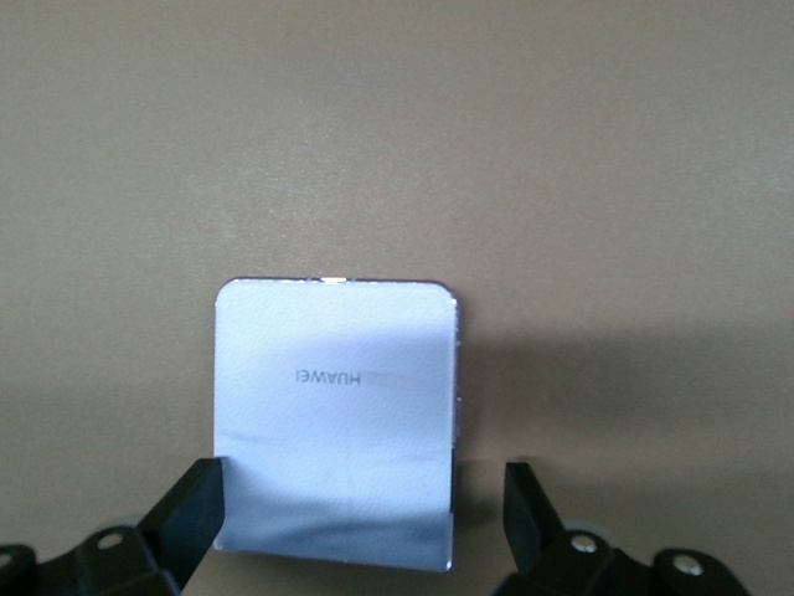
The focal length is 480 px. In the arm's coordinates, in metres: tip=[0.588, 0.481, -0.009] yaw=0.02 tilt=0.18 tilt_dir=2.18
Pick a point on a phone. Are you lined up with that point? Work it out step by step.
Phone: at (335, 409)
Going straight down, the gripper lands at: (368, 474)
Offset right in the image ≈ -0.005 m
Offset up in the image ≈ 0.027 m
Image right, in the arm's axes = (cos(yaw), sin(yaw)) = (cos(0.02), sin(0.02)) = (1.000, 0.020)
Image up, in the arm's axes = (-sin(yaw), cos(yaw)) = (-0.020, 1.000)
Move = offset right · image right + offset up · image up = -0.005 · (1.000, 0.020) + 0.027 · (-0.020, 1.000) = (-0.006, 0.027) m
New position = tip + move = (0.588, 0.481) + (-0.006, 0.027) = (0.582, 0.508) m
Distance to move = √((-0.006)² + 0.027²) = 0.028 m
Lined up (within 0.02 m)? 0.028 ≥ 0.02, so no
